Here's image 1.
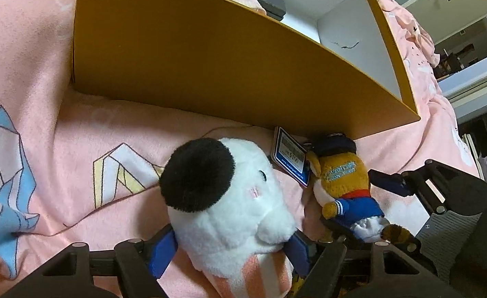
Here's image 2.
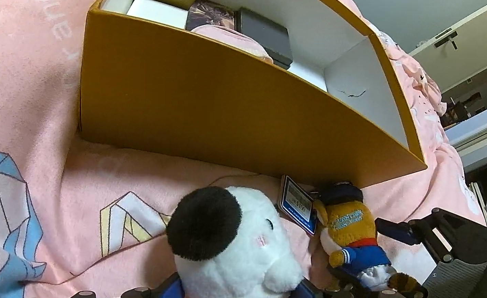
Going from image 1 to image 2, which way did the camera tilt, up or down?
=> up
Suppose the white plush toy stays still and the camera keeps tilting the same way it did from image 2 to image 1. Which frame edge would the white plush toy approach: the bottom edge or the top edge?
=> the top edge
